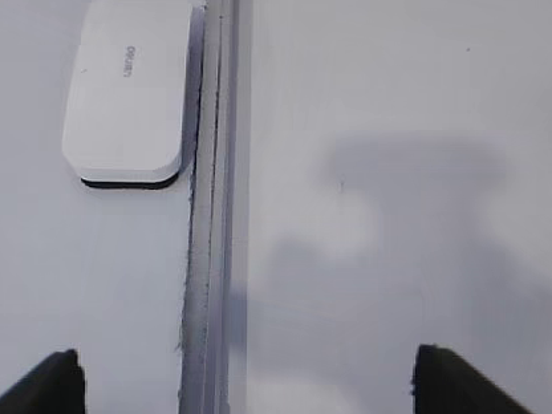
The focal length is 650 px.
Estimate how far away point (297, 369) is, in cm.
31.9
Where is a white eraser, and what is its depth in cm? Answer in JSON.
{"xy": [122, 136], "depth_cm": 34.2}
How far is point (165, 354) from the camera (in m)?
0.31
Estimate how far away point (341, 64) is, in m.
0.42
